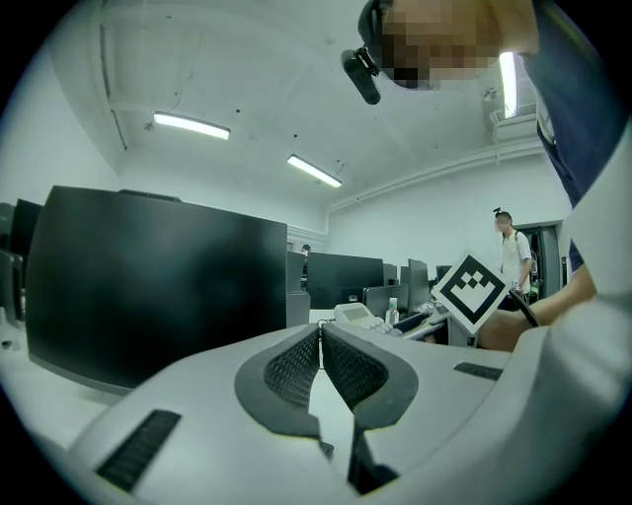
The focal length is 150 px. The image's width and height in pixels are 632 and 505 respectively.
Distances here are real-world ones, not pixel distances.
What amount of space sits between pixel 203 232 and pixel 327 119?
278.1 centimetres

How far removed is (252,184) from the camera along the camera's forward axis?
10.135 feet

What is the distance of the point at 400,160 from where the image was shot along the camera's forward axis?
2.619 metres

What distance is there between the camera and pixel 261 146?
2.468 metres

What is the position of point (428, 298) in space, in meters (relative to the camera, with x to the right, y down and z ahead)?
(0.962, 0.408, 1.079)

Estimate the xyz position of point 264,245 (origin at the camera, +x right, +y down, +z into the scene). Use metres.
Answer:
(-0.097, -0.012, 0.265)

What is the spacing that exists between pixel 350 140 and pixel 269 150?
1594 mm

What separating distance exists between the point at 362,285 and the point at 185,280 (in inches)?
39.11

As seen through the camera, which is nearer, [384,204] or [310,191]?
[384,204]

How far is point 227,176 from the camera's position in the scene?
2.747m

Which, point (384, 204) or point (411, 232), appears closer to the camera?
point (411, 232)

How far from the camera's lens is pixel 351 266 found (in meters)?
1.010

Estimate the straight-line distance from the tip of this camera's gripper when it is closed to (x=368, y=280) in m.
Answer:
1.001

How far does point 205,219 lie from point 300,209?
379.6 centimetres

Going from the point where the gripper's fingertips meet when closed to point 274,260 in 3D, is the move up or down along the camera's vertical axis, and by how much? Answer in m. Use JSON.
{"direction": "up", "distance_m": 0.036}

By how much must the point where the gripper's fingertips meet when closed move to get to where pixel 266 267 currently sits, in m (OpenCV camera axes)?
(-0.099, -0.024, 0.148)

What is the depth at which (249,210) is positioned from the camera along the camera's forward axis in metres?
3.046

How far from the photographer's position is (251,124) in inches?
77.82

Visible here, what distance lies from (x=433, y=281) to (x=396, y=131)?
8.264 ft

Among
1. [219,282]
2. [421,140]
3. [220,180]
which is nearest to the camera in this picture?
[219,282]

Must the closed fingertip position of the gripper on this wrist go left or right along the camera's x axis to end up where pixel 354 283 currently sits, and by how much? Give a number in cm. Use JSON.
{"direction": "right", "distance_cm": 24.7}

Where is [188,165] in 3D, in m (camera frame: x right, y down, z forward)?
(-2.619, -1.762, 2.213)

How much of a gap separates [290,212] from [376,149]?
241.7 centimetres

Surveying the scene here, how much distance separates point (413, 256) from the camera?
2.512m

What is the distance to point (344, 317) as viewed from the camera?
0.713 feet

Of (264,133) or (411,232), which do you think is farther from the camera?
(411,232)

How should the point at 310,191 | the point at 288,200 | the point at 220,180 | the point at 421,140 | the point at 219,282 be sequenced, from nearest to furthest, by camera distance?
1. the point at 219,282
2. the point at 421,140
3. the point at 220,180
4. the point at 288,200
5. the point at 310,191
